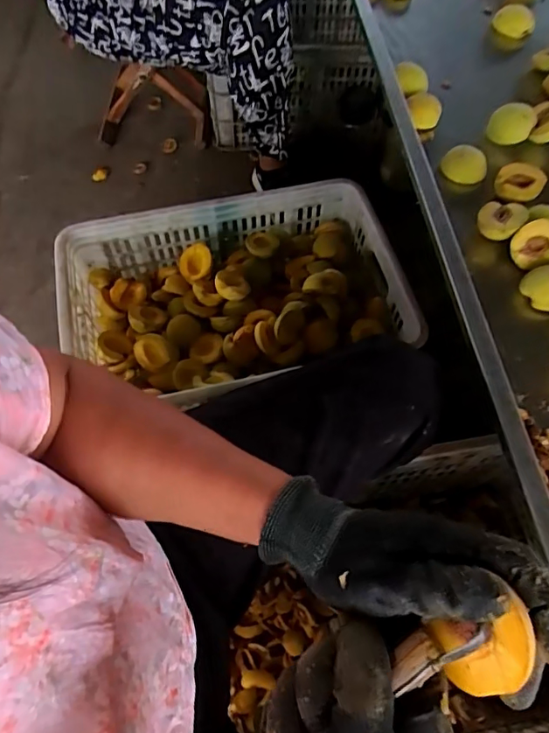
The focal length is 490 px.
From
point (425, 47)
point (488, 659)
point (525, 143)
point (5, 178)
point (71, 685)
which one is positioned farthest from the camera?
point (5, 178)

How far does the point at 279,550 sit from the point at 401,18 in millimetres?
944

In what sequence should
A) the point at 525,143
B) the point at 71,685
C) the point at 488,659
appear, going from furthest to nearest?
1. the point at 525,143
2. the point at 71,685
3. the point at 488,659

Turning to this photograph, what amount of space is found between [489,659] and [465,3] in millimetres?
1004

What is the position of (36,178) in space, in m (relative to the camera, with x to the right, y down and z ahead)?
(-0.567, -0.446, 1.174)

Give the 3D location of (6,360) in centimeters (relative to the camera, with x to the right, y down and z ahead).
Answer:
(-14.2, -0.3, 26.2)

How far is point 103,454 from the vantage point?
0.32 meters

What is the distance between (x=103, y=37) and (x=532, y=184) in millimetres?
813

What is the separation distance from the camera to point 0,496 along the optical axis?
244mm

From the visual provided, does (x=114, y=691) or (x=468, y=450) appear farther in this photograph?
(x=468, y=450)

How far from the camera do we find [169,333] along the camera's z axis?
2.646 ft

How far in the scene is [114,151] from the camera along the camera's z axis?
1.20 meters

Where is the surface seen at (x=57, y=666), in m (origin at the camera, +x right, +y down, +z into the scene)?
(-0.109, 0.150, 0.247)

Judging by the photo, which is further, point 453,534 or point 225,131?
point 225,131

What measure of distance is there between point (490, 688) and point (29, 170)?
135.3cm

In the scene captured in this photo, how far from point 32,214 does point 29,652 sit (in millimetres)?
1197

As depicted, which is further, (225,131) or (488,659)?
(225,131)

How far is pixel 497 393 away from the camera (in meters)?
0.48

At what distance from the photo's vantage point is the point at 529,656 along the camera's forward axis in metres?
0.22

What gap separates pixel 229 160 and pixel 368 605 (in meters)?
1.15

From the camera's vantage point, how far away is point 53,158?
1.24 m

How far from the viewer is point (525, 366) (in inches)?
21.52

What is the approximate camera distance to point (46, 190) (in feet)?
3.85
